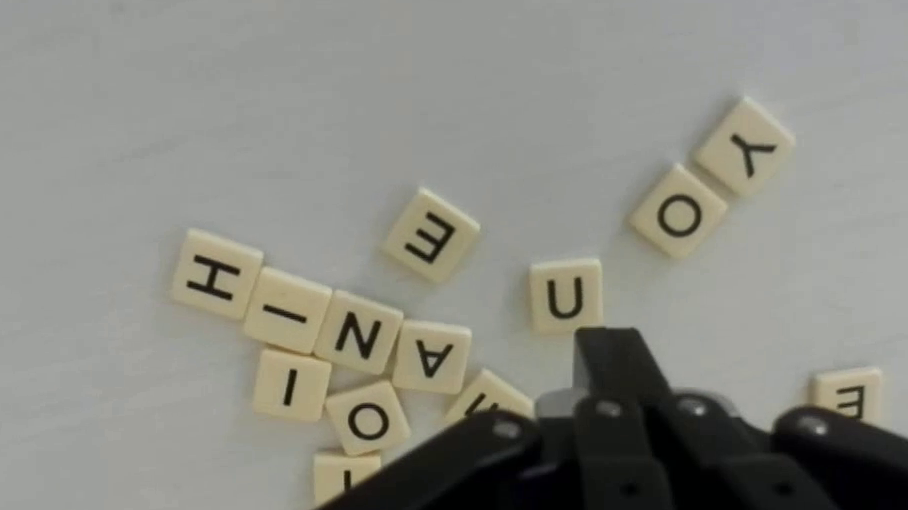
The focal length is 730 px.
A grasp on the tile near [220, 264] requires a jaw opening of about 18 millimeters.
